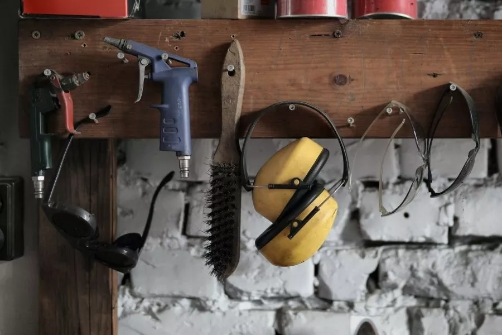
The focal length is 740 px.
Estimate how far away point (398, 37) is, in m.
0.937
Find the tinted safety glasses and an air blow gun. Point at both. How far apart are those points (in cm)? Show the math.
Tinted safety glasses: at (474, 121), depth: about 90.6 cm
Air blow gun: at (169, 95), depth: about 91.7 cm
Gap in the image plane: about 37.6 cm
Depth gap = 91.7 - 90.6 = 1.1 cm
Total distance = sqrt(gap in the image plane^2 + depth gap^2) = sqrt(37.6^2 + 1.1^2) = 37.6 cm
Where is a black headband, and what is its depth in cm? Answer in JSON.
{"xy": [273, 106], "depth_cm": 91.6}
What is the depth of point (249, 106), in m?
0.945
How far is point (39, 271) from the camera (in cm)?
103.6
